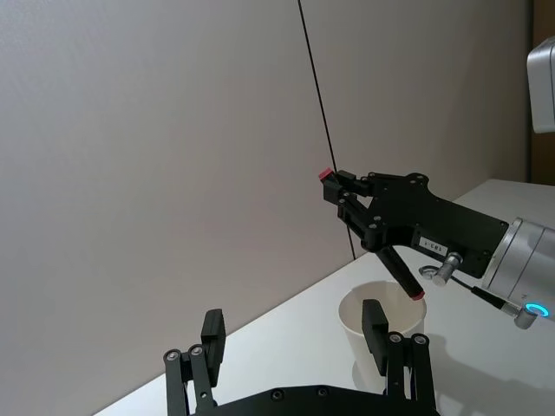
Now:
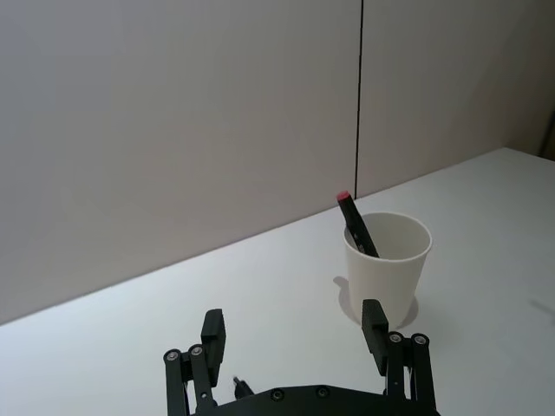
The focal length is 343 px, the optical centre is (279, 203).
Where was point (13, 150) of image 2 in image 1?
[26, 283]
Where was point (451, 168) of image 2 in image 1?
hidden
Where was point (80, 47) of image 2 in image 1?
[77, 182]
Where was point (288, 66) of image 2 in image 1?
[263, 156]
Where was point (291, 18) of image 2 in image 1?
[257, 116]
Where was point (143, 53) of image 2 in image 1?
[131, 175]
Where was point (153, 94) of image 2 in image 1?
[145, 207]
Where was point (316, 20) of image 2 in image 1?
[280, 113]
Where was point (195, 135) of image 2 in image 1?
[189, 234]
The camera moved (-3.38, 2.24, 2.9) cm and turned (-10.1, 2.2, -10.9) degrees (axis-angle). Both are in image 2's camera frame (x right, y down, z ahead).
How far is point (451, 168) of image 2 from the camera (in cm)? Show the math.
Same point in image 1: hidden, so can't triangulate
Depth ≈ 71.0 cm
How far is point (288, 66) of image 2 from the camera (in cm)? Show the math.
Same point in image 1: (263, 156)
Lens distortion: small
Without the rotation = (263, 156) rotated by (10.1, -2.2, 10.9) degrees = (264, 89)
Shift in x = 264 - 288 = -24 px
Pixels from centre = 264 - 279 = -15 px
Depth = (focal length * move right - pixels from centre * move ahead) / shift = (343 * (-3.38) - (-15) * 2.9) / (-24) = (-1159.34 - (-43.5)) / (-24) = -1115.84 / (-24) = 46.5 cm
